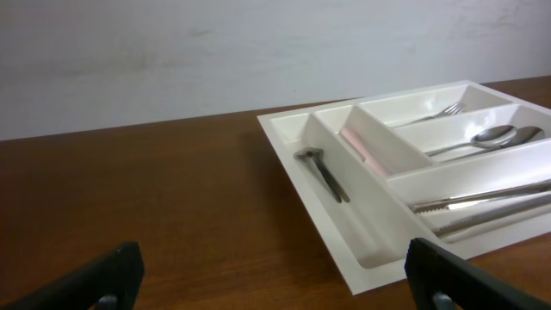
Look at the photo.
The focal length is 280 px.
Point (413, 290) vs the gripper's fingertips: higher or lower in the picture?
In the picture, point (413, 290) appears lower than the gripper's fingertips.
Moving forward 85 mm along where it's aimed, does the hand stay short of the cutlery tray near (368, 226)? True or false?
True
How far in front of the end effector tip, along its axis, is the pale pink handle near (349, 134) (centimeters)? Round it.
About 38 cm.
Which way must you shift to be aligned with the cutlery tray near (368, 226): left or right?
Pretty sure it's right.
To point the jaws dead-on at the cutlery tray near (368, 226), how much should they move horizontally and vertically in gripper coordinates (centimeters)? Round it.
Shift 10 cm right and 14 cm down.
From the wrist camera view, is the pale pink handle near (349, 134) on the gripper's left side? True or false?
False
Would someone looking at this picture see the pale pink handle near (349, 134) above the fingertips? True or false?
True.
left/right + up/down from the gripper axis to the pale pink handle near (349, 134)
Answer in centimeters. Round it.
It's 13 cm right and 11 cm down.
